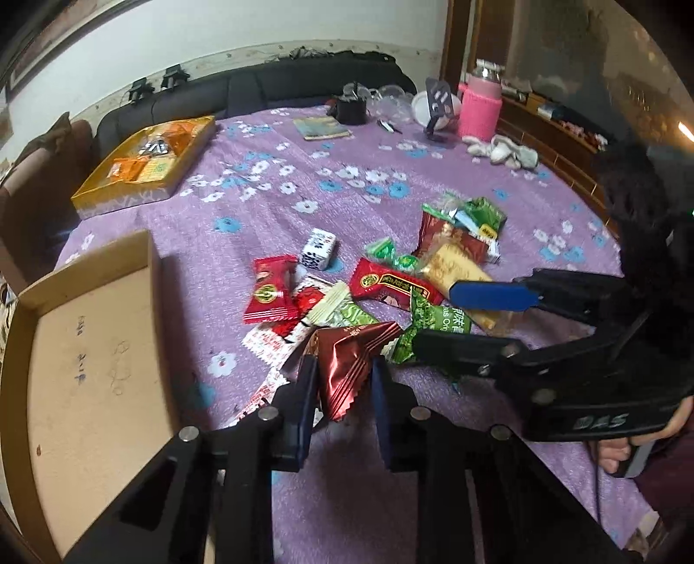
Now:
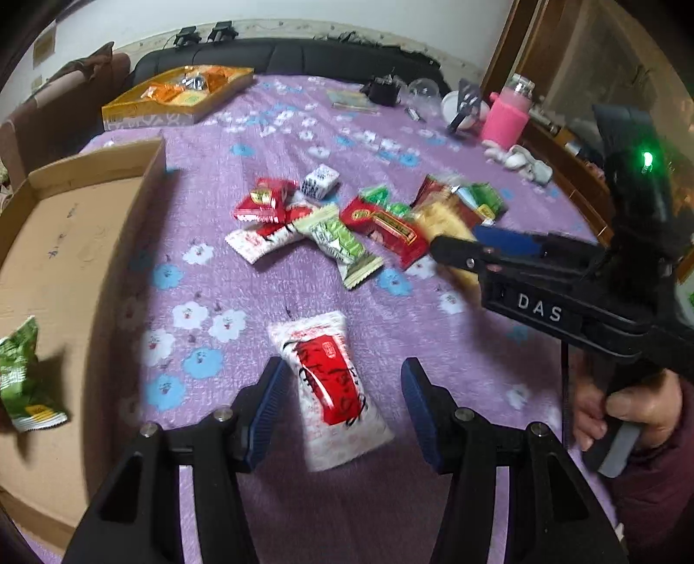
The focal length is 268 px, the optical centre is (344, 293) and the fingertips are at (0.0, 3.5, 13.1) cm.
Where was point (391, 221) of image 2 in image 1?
[403, 284]
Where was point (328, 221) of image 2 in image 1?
[343, 308]
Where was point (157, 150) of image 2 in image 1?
[148, 249]
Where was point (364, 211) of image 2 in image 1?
[372, 276]
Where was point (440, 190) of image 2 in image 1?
[441, 230]
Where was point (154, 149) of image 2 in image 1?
[143, 247]
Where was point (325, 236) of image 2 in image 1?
[344, 326]
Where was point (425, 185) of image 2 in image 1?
[424, 224]
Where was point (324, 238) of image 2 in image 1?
[343, 328]
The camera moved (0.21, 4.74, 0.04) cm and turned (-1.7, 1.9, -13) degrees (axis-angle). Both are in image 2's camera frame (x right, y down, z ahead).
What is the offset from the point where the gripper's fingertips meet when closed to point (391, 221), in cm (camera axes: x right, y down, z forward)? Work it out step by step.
Same point in image 1: (403, 284)
Lens distortion: small
Without the rotation = (403, 284) rotated by (1.7, -1.9, 13) degrees = (395, 289)
Disparity in y = 289 - 221 = 68 px
Pixels from centre = 289 - 293 = -4 px
Depth = (focal length × move down - pixels from centre × move ahead) / disparity = (268 × 4.74 - (-4) × 0.04) / 68 = (1270.32 - (-0.16)) / 68 = 1270.48 / 68 = 18.7 cm
Right of the camera ≈ 3.4 cm
Down from the camera ≈ -5.2 cm
Offset = (right, down, depth) - fingertips = (3.4, -5.2, 18.7) - (0.0, 3.5, 13.1) = (3.4, -8.7, 5.6) cm
Between the fingers? no
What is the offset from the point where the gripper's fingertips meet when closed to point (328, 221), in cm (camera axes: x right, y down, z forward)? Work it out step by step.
Same point in image 1: (343, 308)
Lens distortion: small
Without the rotation = (343, 308) rotated by (1.7, -1.9, 13) degrees = (332, 298)
Disparity in y = 298 - 221 = 77 px
Pixels from centre = 298 - 293 = 5 px
Depth = (focal length × move down - pixels from centre × move ahead) / disparity = (268 × 4.74 - 5 × 0.04) / 77 = (1270.32 - 0.2) / 77 = 1270.12 / 77 = 16.5 cm
Right of the camera = (x - centre x) × depth / focal length = (328 - 344) × 16.5 / 268 = -1.0 cm
Down from the camera = (y - centre y) × depth / focal length = (221 - 293) × 16.5 / 268 = -4.4 cm
Offset = (right, down, depth) - fingertips = (-1.0, -4.4, 16.5) - (0.0, 3.5, 13.1) = (-1.0, -7.9, 3.4) cm
Between the fingers? no
